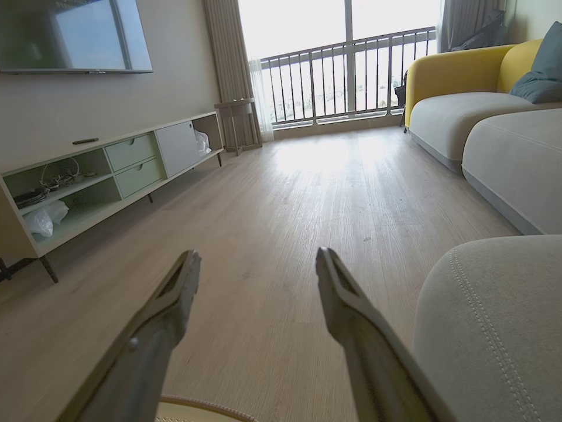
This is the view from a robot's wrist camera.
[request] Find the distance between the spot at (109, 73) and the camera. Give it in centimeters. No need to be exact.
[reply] 164
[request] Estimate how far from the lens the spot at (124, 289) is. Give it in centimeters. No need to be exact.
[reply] 100
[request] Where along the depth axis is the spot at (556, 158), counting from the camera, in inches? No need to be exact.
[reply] 31
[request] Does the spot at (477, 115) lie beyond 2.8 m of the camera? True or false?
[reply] false
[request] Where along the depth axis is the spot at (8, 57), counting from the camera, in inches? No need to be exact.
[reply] 43
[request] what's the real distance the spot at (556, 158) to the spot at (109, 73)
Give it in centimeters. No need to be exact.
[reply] 207
